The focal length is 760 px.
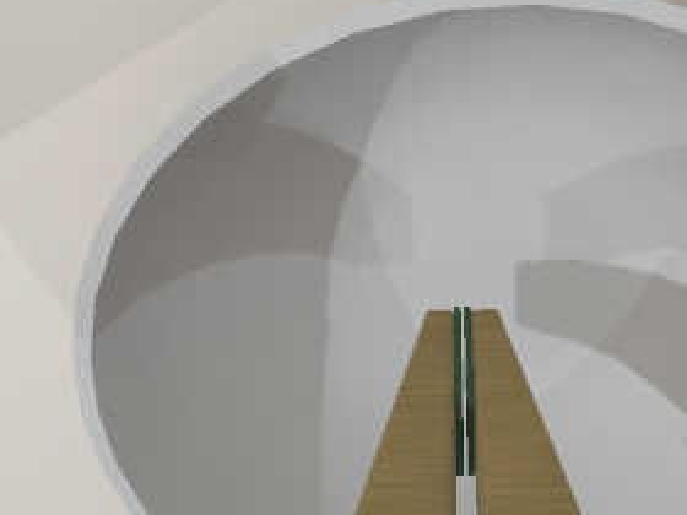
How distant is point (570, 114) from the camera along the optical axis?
0.494 ft

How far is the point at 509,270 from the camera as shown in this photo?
0.575 ft

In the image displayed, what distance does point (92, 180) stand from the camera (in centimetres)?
17.9

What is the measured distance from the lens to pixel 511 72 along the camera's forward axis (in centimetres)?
14.2

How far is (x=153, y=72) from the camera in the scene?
165 mm

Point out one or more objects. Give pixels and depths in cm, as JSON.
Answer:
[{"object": "bowl", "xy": [555, 199], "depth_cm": 16.5}]

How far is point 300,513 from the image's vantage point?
18.1 cm

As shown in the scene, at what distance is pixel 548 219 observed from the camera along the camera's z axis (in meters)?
0.168

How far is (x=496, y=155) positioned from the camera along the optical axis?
16.1 centimetres
